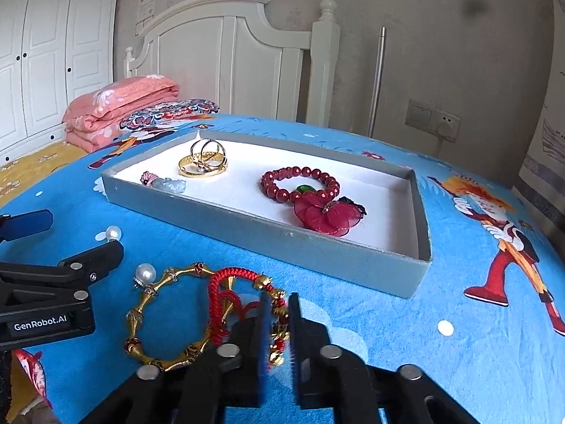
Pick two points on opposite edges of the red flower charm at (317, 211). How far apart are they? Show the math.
Actual size: about 4.9 cm
Edge pixels: (293, 206), (359, 221)
Size in the image = sqrt((359 - 293)^2 + (221 - 206)^2) = 68 px
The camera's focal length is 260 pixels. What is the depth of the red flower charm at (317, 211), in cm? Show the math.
Distance from the camera = focal length * actual size / size in the image = 260 * 4.9 / 68 = 18.7 cm
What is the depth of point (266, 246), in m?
0.168
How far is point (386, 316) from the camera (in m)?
0.139
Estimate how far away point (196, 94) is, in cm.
105.8
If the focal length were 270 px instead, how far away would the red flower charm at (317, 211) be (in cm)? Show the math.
Distance from the camera = focal length * actual size / size in the image = 270 * 4.9 / 68 = 19.5 cm
